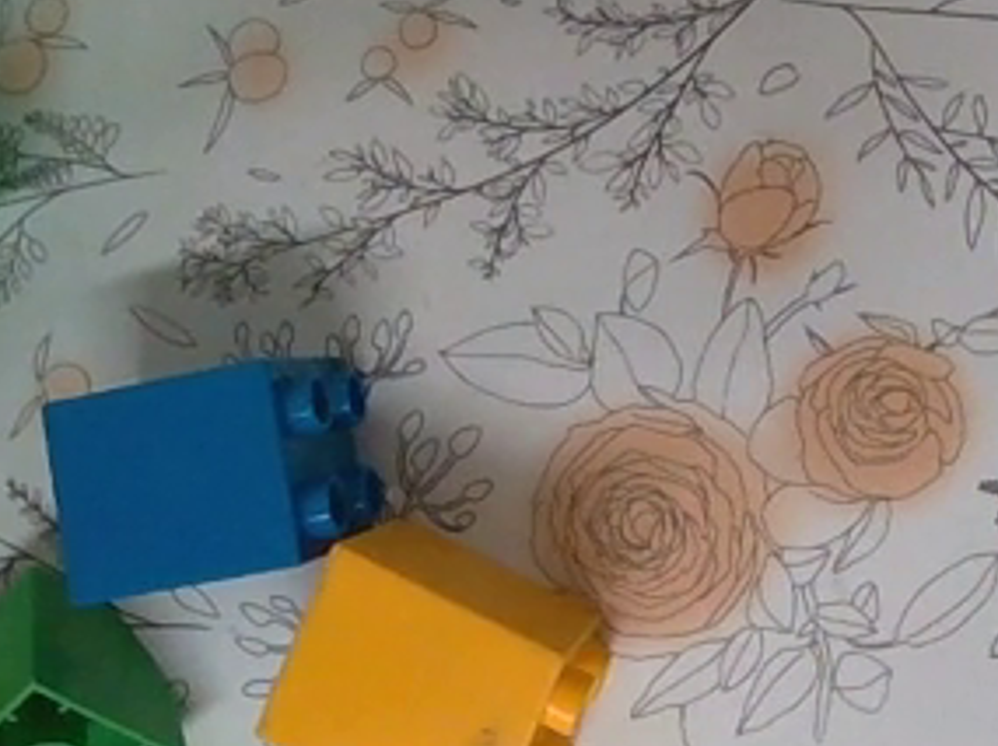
<question>Ignoring the half of the frame that the green lego located at x=47, y=719 is in, which half remains to look at, right or left?</question>
<answer>right</answer>
<question>If the camera were centred on the green lego located at x=47, y=719 and should pan to centre the blue lego located at x=218, y=474, which pan direction would be an error, right or left?</question>
<answer>left</answer>
<question>Suppose a half-photo thumbnail must include the blue lego located at x=218, y=474. Which half, left or right, should it show?</question>
<answer>left</answer>
<question>If you cropped rows off the bottom of the photo one at a time, which of the blue lego located at x=218, y=474 or the green lego located at x=47, y=719 would disappear first?</question>
<answer>the green lego</answer>
